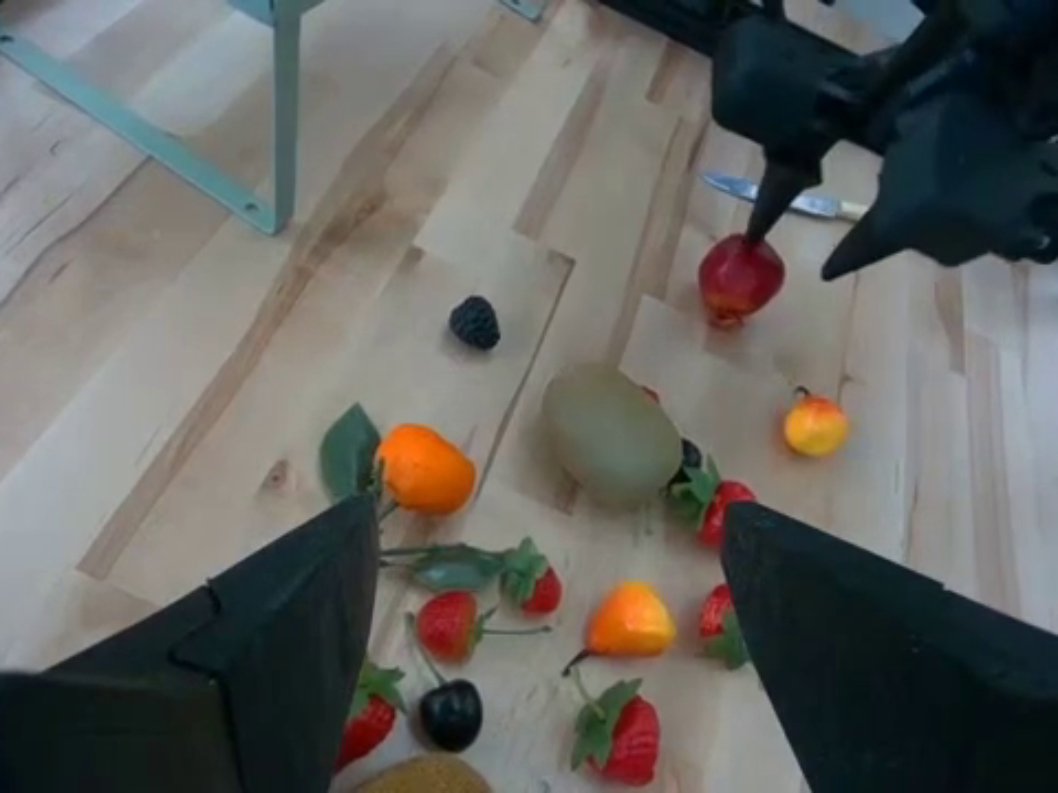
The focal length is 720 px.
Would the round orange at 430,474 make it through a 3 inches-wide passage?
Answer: Yes.
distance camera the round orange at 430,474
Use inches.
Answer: 11.3 inches.
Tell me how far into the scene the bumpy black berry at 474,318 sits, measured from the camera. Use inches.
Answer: 14.0 inches.
